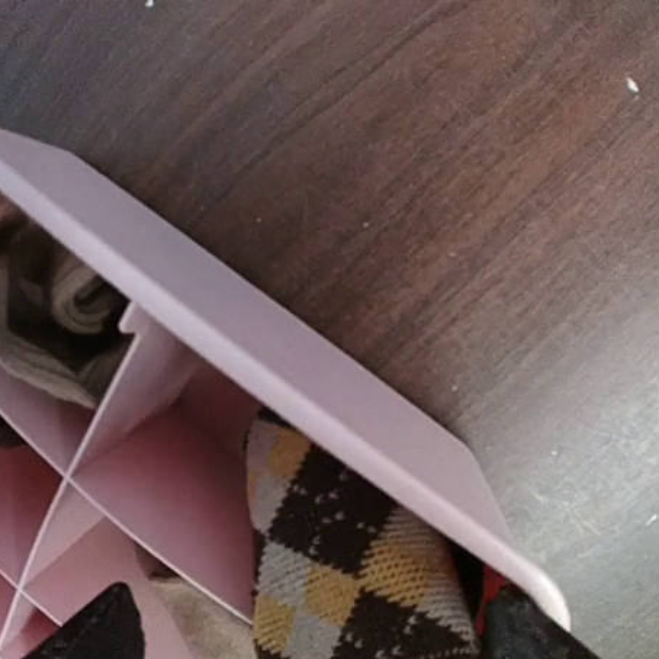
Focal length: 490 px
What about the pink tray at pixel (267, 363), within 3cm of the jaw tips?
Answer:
no
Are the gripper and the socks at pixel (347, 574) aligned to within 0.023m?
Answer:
yes
